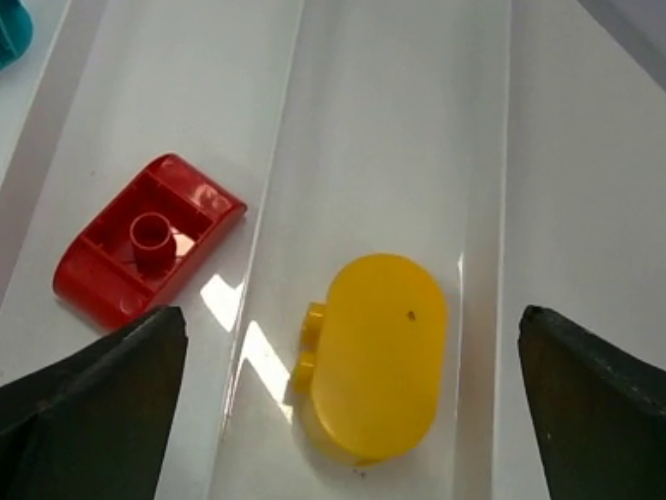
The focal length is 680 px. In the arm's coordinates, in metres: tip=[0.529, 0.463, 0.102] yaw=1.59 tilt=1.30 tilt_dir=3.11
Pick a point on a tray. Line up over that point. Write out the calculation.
Tray: pixel (230, 14)
Going straight down, the gripper lands at: (317, 374)
Error right in the image: about -0.037 m
Error up in the image: about 0.153 m
Image right, in the arm's axes = (cos(yaw), sin(yaw)) = (cos(1.59), sin(1.59)) = (-0.019, 1.000)
Image up, in the arm's axes = (-sin(yaw), cos(yaw)) = (-1.000, -0.019)
Move = error right * image right + error up * image up = -0.037 * (-0.019, 1.000) + 0.153 * (-1.000, -0.019) = (-0.152, -0.040) m
Target = tip + move = (0.529, 0.463) + (-0.152, -0.040) = (0.377, 0.423) m
Distance to move = sqrt((-0.152)^2 + (-0.040)^2) = 0.157 m
Lined up before moving (within 0.02 m)? 0.157 >= 0.02, so no
